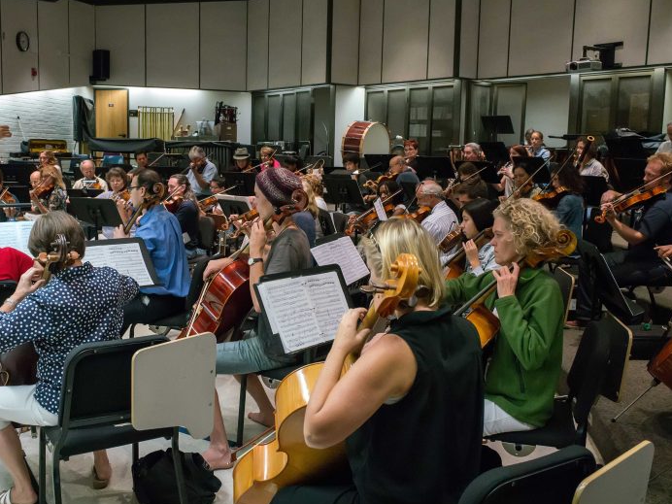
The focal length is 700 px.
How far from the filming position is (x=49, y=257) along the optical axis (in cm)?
250

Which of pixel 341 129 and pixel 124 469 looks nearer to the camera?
pixel 124 469

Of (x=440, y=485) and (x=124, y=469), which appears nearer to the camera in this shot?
(x=440, y=485)

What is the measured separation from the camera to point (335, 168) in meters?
12.2

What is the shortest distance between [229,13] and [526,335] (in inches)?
594

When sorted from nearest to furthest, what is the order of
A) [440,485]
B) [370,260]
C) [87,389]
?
[440,485]
[370,260]
[87,389]

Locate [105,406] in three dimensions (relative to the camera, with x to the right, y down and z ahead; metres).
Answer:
(-0.82, 0.55, 2.46)

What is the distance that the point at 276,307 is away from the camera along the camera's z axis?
9.09 feet

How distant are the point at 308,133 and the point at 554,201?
31.6 feet

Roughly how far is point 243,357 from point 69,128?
44.9ft

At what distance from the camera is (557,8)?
37.3 feet

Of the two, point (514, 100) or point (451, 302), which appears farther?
point (514, 100)

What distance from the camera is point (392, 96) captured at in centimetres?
1410

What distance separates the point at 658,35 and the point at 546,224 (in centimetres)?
913

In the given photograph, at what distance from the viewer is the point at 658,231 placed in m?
4.92

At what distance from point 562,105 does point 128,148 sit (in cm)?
798

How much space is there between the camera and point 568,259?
5.71 m

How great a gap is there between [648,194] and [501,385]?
2.95 meters

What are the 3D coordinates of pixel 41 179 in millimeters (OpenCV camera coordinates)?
(-2856, -706, 6645)

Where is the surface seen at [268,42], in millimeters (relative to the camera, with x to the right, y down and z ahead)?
(-1510, -4692, 15556)

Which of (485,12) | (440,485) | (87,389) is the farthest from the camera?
(485,12)

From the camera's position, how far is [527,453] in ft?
9.11

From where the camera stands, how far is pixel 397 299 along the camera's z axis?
1.74 meters
